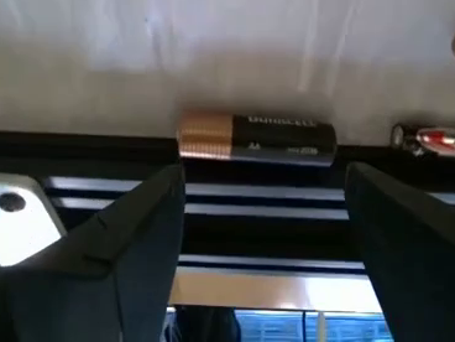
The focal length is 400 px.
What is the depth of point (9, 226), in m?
0.147
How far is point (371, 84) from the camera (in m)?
0.117
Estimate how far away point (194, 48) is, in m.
0.110
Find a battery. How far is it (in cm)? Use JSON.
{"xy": [216, 136], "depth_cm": 12.1}
